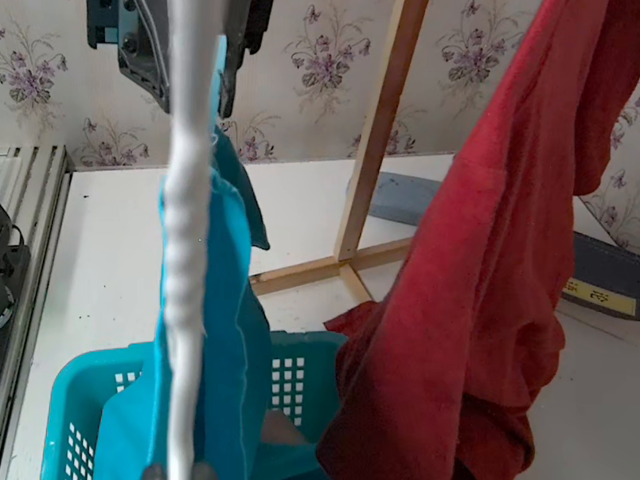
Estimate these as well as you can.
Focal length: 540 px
What's the camera depth reading for the spot at pixel (87, 305)? Tell me briefly.

Measured from the camera, the spot at pixel (87, 305) is 0.588m away.

What's the camera depth reading for the spot at pixel (411, 475)? Tell me briefly.

Measured from the camera, the spot at pixel (411, 475) is 0.295m away.

What's the camera depth reading for the spot at pixel (140, 10)? Tell me briefly.

Measured from the camera, the spot at pixel (140, 10) is 0.259m away.

What's the camera depth reading for the spot at pixel (598, 273)? Tell me briefly.

Measured from the camera, the spot at pixel (598, 273) is 0.731m away.

